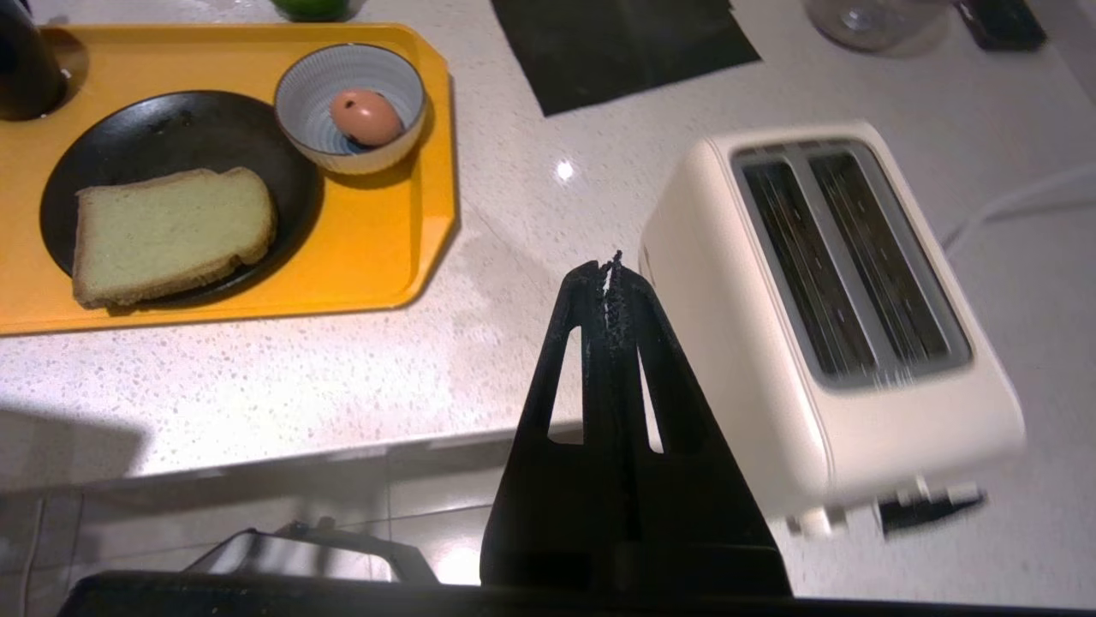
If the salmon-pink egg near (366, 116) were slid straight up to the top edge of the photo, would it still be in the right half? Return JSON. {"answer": "no"}
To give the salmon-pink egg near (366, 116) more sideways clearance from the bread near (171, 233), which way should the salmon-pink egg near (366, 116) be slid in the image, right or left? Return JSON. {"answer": "right"}
